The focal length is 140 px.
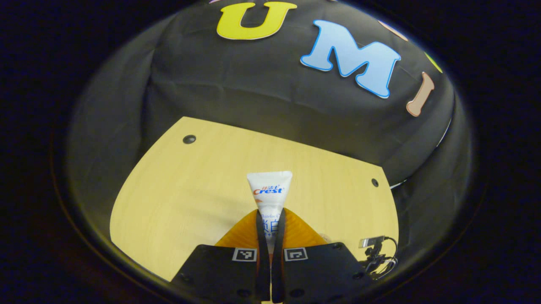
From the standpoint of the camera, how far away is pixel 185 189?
1.098 feet

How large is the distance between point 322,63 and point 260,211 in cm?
51.4

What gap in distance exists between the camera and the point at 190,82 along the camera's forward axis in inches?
18.65

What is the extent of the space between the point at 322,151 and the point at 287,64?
1.533 feet

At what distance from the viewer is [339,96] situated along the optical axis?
0.423m

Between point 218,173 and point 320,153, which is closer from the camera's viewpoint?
point 218,173

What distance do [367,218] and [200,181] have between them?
62.6 centimetres

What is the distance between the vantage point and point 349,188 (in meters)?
0.478

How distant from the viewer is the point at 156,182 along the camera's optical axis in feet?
1.024

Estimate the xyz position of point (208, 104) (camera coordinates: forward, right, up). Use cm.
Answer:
(55.4, -29.1, 26.7)

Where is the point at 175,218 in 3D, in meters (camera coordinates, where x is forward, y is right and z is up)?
(0.258, -0.255, -0.196)

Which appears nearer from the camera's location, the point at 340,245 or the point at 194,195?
the point at 340,245

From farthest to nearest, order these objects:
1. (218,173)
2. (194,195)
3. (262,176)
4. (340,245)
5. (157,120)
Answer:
1. (157,120)
2. (218,173)
3. (194,195)
4. (262,176)
5. (340,245)

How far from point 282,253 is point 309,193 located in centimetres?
38.7

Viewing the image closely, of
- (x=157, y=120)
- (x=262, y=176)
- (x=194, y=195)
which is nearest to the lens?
(x=262, y=176)

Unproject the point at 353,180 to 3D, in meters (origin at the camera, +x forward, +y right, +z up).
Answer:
(0.519, 0.375, -0.131)

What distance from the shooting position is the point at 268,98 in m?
0.493

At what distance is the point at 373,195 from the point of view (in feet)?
1.528

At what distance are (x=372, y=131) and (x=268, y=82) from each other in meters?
0.524

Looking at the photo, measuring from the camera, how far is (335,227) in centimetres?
33.5

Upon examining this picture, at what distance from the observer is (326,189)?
0.452 m

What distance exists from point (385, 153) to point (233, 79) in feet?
2.858
